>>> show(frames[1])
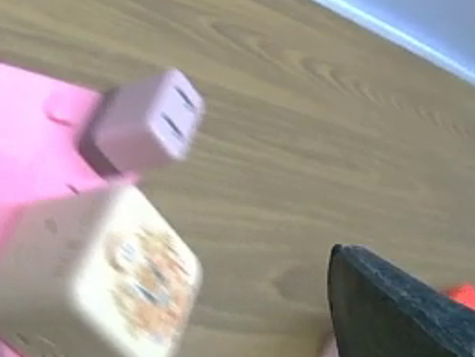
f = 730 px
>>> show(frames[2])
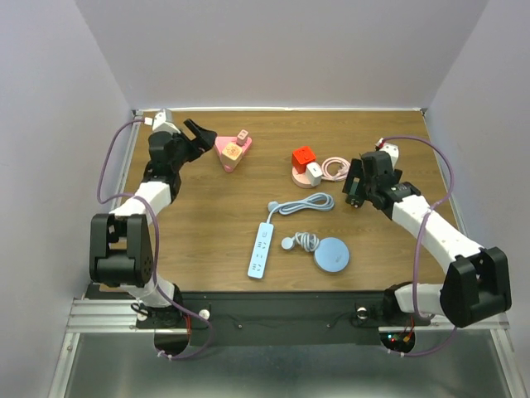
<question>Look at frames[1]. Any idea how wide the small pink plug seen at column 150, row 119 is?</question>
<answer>5.4 cm</answer>
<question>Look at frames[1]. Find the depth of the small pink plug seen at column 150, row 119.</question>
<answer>30.4 cm</answer>
